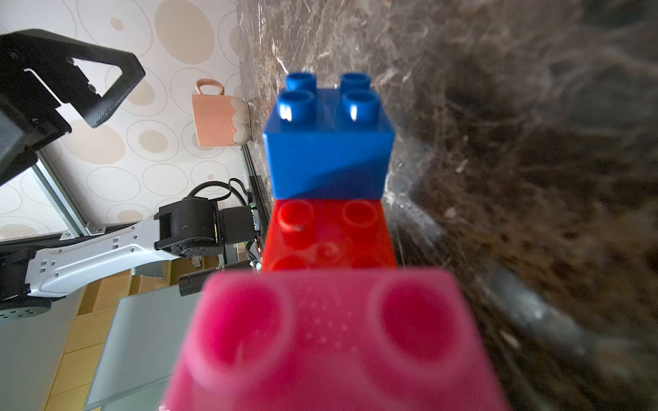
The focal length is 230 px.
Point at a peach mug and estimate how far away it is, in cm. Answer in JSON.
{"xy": [222, 124], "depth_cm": 42.0}
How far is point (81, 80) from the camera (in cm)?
18.9
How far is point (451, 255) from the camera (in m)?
0.074
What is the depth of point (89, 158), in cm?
54.3
